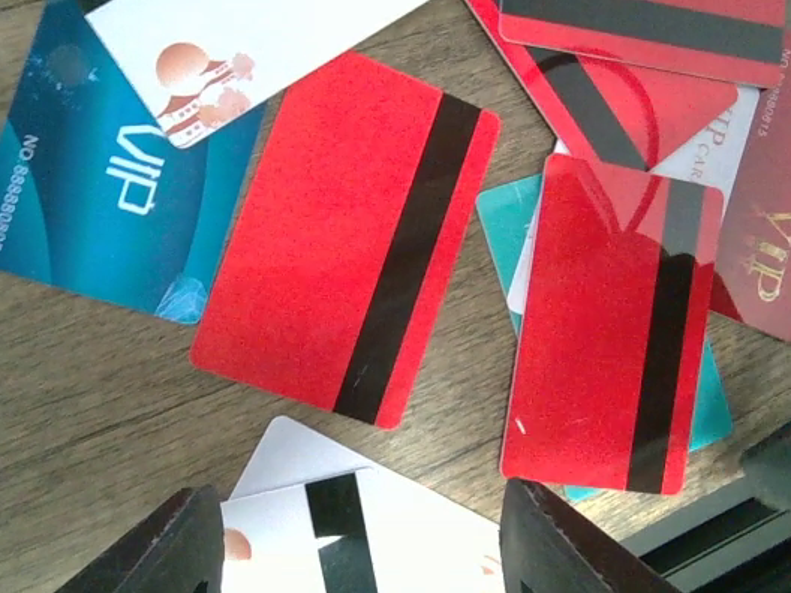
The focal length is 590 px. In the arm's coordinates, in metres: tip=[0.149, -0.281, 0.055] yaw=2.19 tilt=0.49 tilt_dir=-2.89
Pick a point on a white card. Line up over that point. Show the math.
White card: at (225, 29)
Going straight down, the gripper lands at: (325, 452)
Gap right in the image ~ -0.023 m
Gap up in the image ~ 0.101 m
Image right, in the arm's axes = (cos(yaw), sin(yaw)) = (cos(2.19), sin(2.19)) = (-0.580, 0.814)
Image up, in the arm's axes = (-sin(yaw), cos(yaw)) = (-0.814, -0.580)
Move = gap right * image right + gap up * image up = -0.023 * (-0.580, 0.814) + 0.101 * (-0.814, -0.580) = (-0.069, -0.077) m
New position = tip + move = (0.149, -0.281) + (-0.069, -0.077) = (0.080, -0.358) m
Distance to move = sqrt((-0.069)**2 + (-0.077)**2) = 0.103 m
Lined up to begin with (within 0.02 m)? 0.103 >= 0.02, so no
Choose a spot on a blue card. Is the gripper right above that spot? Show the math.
Blue card: at (105, 213)
Going straight down, the gripper lands at: (325, 452)
Gap right in the image ~ -0.050 m
Gap up in the image ~ 0.057 m
Image right, in the arm's axes = (cos(yaw), sin(yaw)) = (cos(2.19), sin(2.19)) = (-0.580, 0.814)
Image up, in the arm's axes = (-sin(yaw), cos(yaw)) = (-0.814, -0.580)
Move = gap right * image right + gap up * image up = -0.050 * (-0.580, 0.814) + 0.057 * (-0.814, -0.580) = (-0.017, -0.074) m
New position = tip + move = (0.149, -0.281) + (-0.017, -0.074) = (0.132, -0.355) m
Distance to move = sqrt((-0.017)**2 + (-0.074)**2) = 0.076 m
Lined up (within 0.02 m)? 0.076 >= 0.02, so no
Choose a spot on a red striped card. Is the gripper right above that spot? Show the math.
Red striped card: at (680, 6)
Going straight down, the gripper lands at: (325, 452)
Gap right in the image ~ 0.099 m
Gap up in the image ~ 0.117 m
Image right, in the arm's axes = (cos(yaw), sin(yaw)) = (cos(2.19), sin(2.19)) = (-0.580, 0.814)
Image up, in the arm's axes = (-sin(yaw), cos(yaw)) = (-0.814, -0.580)
Move = gap right * image right + gap up * image up = 0.099 * (-0.580, 0.814) + 0.117 * (-0.814, -0.580) = (-0.153, 0.013) m
New position = tip + move = (0.149, -0.281) + (-0.153, 0.013) = (-0.004, -0.268) m
Distance to move = sqrt((-0.153)**2 + 0.013**2) = 0.154 m
Lined up (within 0.02 m)? 0.154 >= 0.02, so no
